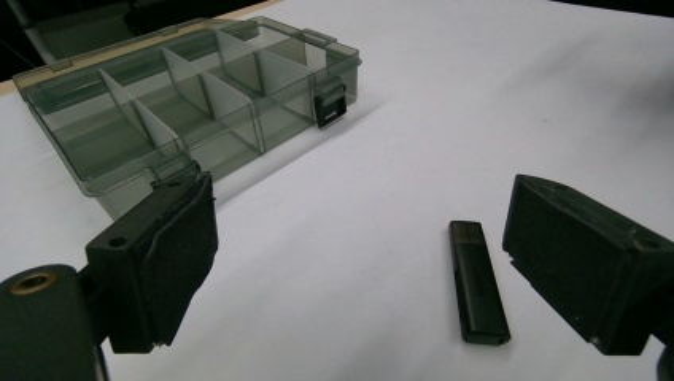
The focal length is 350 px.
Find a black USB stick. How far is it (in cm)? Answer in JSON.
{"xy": [485, 329], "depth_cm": 13.7}
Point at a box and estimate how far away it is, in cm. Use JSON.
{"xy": [177, 103], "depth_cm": 28.6}
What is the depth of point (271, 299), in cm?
16.1
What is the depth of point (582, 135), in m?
0.241
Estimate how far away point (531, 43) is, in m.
0.353
